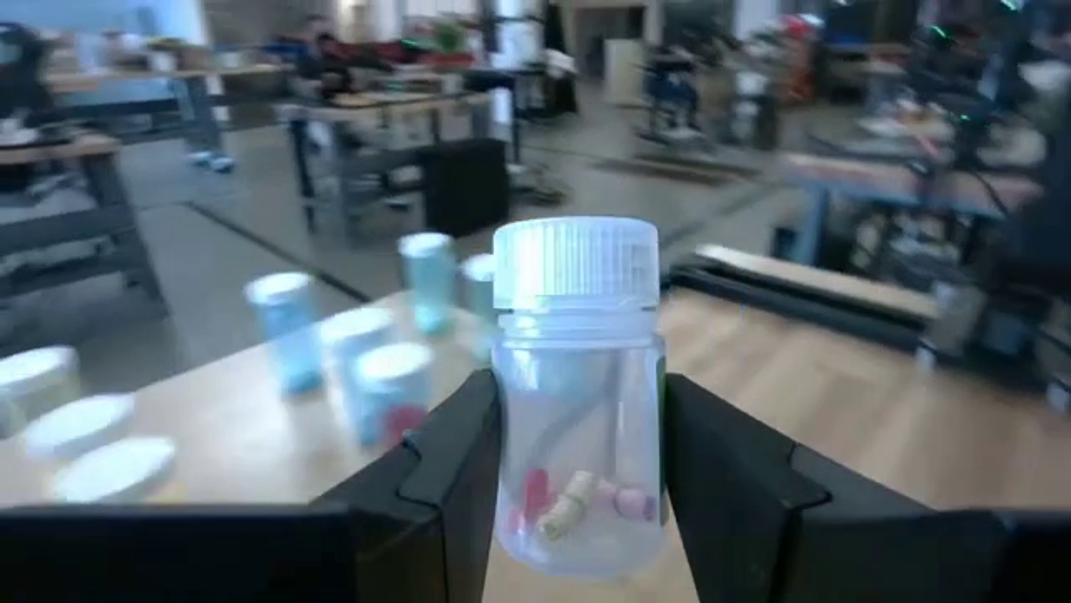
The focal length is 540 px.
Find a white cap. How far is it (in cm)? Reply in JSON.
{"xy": [574, 262], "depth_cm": 9.8}
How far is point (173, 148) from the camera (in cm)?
507.7
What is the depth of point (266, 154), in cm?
521.7
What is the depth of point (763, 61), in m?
5.211
